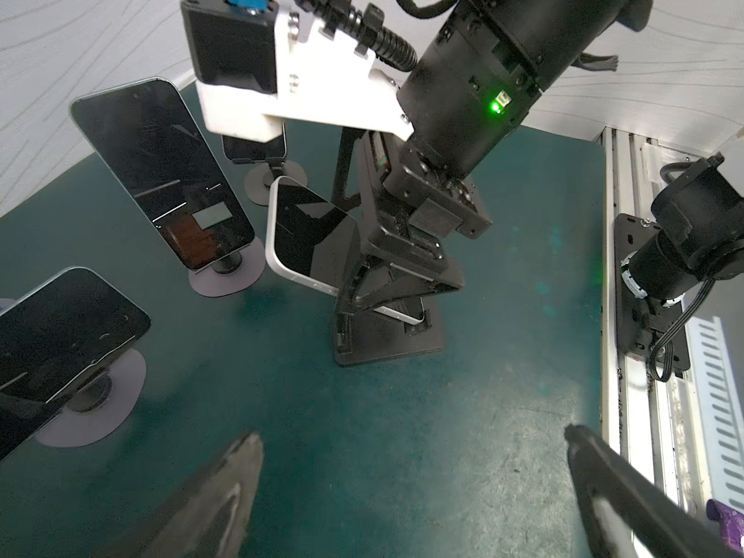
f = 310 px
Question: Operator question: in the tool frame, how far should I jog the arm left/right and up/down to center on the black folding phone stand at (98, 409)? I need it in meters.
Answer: 0.280 meters to the left and 0.145 meters down.

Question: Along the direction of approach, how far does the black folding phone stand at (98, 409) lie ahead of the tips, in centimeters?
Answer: Approximately 13.9 centimeters.

